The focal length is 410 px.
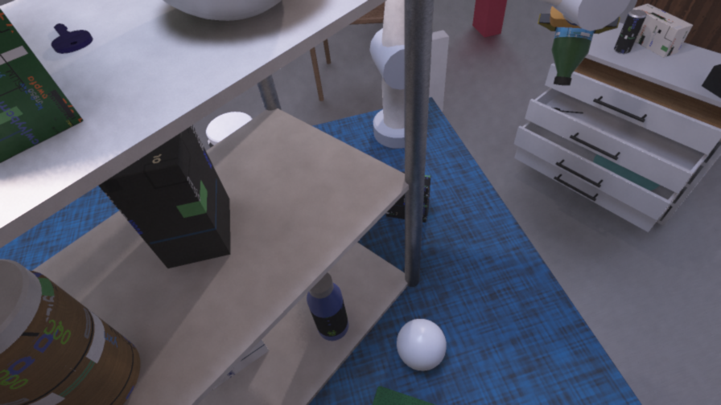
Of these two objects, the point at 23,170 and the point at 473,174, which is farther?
the point at 473,174

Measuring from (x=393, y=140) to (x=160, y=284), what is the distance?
516mm

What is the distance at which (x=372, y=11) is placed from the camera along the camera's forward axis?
6.445ft

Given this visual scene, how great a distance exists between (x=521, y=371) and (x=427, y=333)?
13.7 cm

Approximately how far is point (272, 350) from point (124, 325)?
0.235m

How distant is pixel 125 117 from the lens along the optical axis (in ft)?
0.664

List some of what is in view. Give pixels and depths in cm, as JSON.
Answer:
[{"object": "box", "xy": [175, 202], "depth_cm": 34.1}, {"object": "bottle", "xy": [328, 308], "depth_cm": 49.8}, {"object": "ball", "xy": [421, 345], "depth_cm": 49.9}, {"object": "key", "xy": [70, 39], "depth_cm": 25.6}]

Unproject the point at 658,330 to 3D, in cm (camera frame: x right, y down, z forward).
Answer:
(97.1, 41.8, 134.4)

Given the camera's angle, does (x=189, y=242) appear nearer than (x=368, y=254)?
Yes

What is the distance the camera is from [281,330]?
581mm

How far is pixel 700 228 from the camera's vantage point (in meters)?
1.579

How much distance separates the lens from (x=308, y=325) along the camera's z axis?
1.914ft

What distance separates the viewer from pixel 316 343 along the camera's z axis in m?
0.565

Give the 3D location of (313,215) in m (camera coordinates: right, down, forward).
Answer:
(-0.049, 0.014, 0.432)

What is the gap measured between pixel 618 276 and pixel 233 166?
1.493m

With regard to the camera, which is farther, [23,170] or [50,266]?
[50,266]

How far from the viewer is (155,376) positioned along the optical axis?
336 mm

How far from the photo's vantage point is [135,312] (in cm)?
37.6
